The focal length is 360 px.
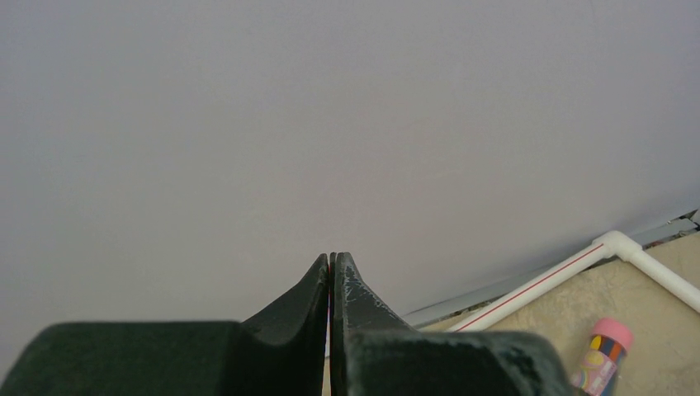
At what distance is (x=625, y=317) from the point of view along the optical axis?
0.50 metres

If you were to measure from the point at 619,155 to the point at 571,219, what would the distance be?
110mm

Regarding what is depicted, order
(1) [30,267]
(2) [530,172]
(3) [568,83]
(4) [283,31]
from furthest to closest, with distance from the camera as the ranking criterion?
(2) [530,172], (3) [568,83], (1) [30,267], (4) [283,31]

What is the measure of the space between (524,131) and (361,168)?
18.6 cm

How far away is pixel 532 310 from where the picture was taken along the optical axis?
1.708ft

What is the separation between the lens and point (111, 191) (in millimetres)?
288

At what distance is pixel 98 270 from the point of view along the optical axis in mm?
335

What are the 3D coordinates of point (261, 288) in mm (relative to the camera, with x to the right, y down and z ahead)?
(-111, 103, 419)

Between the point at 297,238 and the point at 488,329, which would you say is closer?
the point at 488,329

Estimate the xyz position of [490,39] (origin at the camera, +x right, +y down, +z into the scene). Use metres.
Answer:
(0.114, -0.137, 0.297)

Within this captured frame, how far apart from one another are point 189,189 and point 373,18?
20.6cm

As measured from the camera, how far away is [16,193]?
26.6cm

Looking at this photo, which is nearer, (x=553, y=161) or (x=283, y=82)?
(x=283, y=82)

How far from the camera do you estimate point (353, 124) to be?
1.032 feet

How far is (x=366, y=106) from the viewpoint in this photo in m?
0.31

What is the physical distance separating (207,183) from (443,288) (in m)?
0.38

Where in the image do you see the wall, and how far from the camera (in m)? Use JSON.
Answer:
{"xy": [347, 115], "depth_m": 0.307}

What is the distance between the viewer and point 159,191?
30.1 cm
